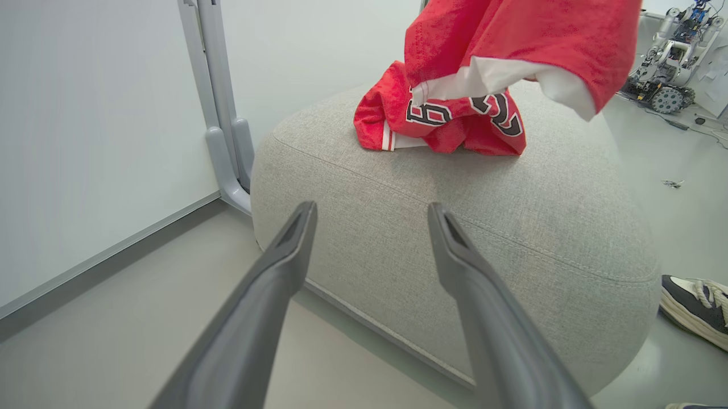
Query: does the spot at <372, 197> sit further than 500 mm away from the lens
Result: no
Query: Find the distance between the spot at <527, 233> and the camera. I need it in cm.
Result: about 27.8 cm
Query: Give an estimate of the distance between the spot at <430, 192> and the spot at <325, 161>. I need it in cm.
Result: about 13.9 cm
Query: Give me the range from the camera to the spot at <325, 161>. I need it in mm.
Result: about 359 mm
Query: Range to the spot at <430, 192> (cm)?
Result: about 31.3 cm
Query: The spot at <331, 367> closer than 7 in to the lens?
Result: no
